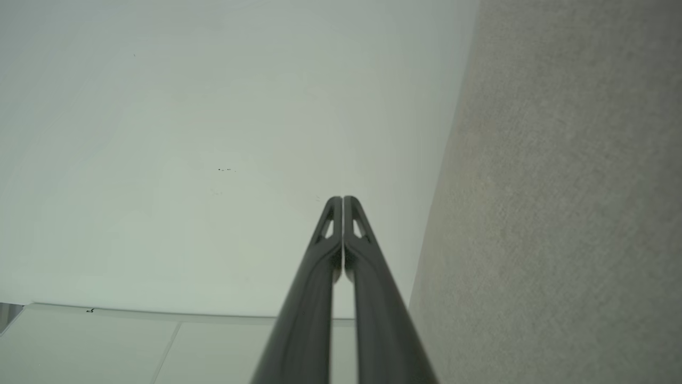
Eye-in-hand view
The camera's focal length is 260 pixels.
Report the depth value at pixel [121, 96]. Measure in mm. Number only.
570
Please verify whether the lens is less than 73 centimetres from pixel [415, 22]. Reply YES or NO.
YES
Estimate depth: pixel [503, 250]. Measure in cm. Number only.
21.3
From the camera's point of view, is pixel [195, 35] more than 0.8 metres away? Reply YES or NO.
NO
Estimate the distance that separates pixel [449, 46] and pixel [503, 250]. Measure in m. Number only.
0.462
